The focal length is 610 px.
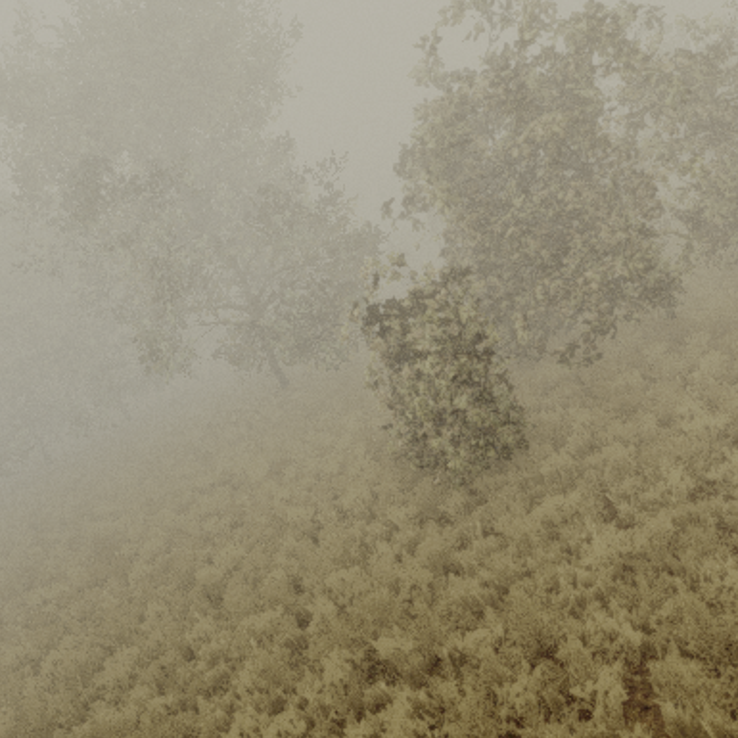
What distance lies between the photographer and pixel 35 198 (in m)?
19.8

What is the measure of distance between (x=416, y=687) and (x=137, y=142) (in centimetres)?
2290

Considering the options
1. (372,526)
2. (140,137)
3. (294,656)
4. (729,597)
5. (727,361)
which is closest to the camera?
(729,597)

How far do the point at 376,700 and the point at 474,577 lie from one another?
2.30 meters

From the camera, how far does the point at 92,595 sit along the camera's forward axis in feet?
40.5

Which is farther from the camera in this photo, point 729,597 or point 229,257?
point 229,257

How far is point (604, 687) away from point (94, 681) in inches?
289

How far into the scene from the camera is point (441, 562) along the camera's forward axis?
9.11 meters

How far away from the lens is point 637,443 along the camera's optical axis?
381 inches

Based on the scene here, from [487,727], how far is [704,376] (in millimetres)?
7501

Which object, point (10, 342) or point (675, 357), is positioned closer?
point (675, 357)

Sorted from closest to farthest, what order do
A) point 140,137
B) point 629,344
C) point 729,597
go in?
point 729,597, point 629,344, point 140,137

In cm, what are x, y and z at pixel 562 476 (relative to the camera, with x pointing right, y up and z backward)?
(287, -165, -977)

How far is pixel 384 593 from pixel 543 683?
8.26ft

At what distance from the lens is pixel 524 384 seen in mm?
14272

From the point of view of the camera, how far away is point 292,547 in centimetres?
1120

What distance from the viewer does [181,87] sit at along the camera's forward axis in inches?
798

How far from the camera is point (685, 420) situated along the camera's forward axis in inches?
386

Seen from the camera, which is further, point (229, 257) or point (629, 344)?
point (229, 257)

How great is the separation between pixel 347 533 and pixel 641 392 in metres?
5.38

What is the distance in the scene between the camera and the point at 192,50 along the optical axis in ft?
65.0

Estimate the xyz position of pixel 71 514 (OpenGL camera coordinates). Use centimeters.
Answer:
(-1083, -530, -2091)
